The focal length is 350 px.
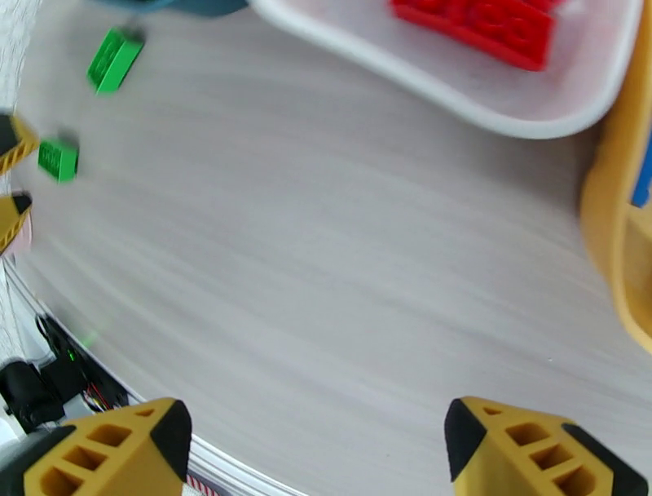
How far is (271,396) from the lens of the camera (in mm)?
246

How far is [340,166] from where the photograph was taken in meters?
0.182

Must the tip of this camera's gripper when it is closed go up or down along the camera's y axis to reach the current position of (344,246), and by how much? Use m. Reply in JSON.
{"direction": "up", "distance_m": 0.051}

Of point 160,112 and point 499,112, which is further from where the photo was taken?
point 160,112

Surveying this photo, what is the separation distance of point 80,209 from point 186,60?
18.7 centimetres

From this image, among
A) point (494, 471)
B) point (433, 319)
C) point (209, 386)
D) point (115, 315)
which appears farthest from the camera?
point (115, 315)

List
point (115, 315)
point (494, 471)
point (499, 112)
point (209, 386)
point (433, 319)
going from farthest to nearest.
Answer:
point (115, 315) → point (209, 386) → point (433, 319) → point (499, 112) → point (494, 471)

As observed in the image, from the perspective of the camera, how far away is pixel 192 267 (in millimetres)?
235

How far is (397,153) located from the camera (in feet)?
0.560

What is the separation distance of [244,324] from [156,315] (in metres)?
0.092

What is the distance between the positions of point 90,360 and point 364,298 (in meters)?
0.370

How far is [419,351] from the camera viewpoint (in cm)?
19.7

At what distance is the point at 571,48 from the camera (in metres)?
0.111

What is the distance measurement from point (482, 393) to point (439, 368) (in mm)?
37

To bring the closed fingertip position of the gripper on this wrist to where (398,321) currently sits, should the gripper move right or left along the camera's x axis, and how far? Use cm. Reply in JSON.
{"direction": "right", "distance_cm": 4.2}

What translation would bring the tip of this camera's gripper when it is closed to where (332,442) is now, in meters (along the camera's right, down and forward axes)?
(0.005, 0.103, 0.152)

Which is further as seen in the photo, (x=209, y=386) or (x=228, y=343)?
(x=209, y=386)

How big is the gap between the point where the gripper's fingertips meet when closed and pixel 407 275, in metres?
0.112

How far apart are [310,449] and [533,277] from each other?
21.7 centimetres

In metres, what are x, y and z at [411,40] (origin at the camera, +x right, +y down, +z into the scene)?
(0.046, -0.108, 0.146)

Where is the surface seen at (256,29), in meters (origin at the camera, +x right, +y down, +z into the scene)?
(-0.041, -0.134, 0.172)

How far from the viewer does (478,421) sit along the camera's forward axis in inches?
2.81

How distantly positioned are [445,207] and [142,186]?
0.213 m

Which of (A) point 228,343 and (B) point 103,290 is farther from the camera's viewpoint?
(B) point 103,290

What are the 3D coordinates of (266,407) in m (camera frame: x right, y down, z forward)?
(-0.045, 0.125, 0.252)

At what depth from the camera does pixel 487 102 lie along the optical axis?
144 millimetres

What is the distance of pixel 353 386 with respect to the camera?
0.720 ft
